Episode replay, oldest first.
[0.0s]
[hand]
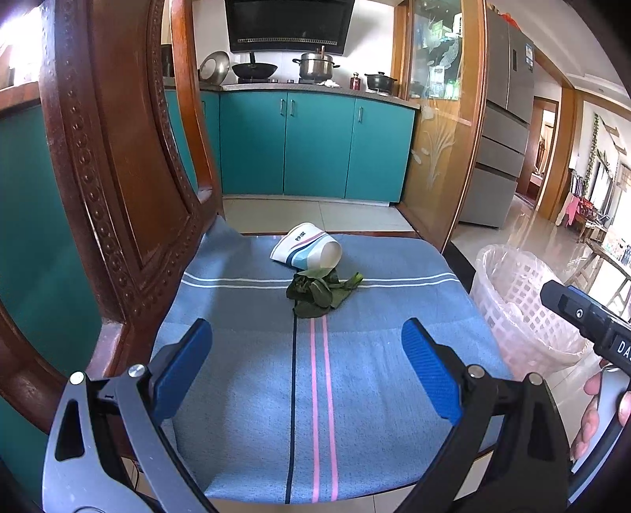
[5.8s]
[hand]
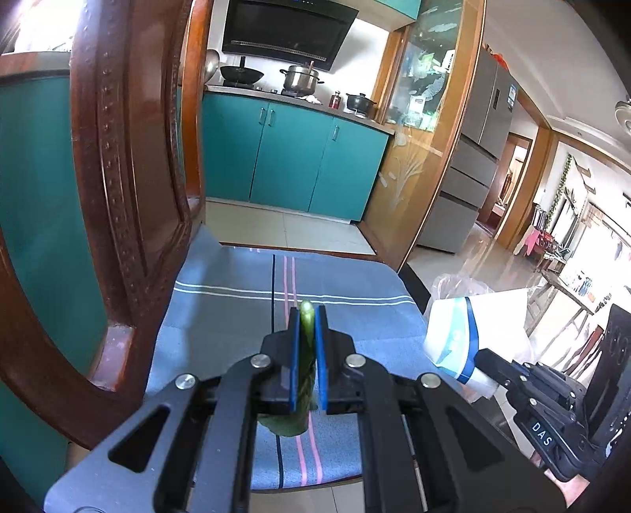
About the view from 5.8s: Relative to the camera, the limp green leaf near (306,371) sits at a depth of 97 millimeters.
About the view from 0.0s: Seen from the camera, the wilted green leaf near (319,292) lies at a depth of 297 millimeters.
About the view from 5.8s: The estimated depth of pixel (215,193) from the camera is 1538 millimeters.
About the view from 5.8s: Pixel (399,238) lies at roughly 1366 millimeters from the camera.
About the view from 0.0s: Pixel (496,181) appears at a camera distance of 1381 millimeters.
